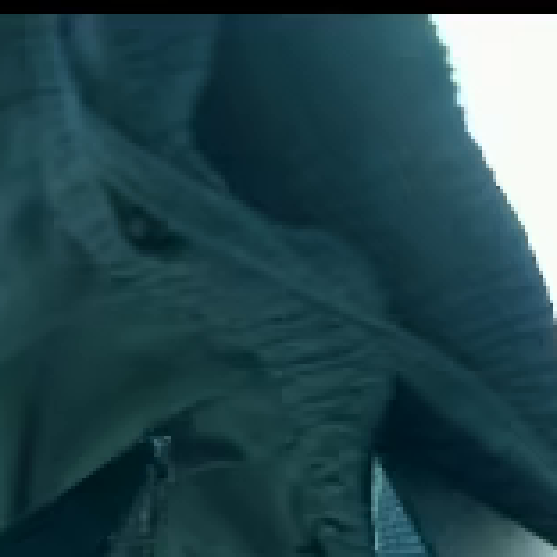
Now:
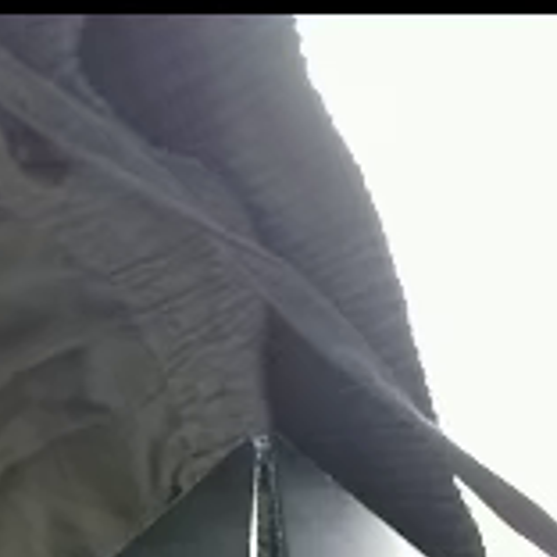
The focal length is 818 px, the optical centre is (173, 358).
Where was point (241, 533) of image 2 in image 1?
on the gripper
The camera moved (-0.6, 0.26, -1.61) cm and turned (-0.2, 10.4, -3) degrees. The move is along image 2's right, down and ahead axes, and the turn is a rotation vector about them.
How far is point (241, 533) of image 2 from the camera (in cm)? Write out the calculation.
Match in image 1: it moves with the camera, so can't triangulate
Depth by eye ≈ 12.2 cm
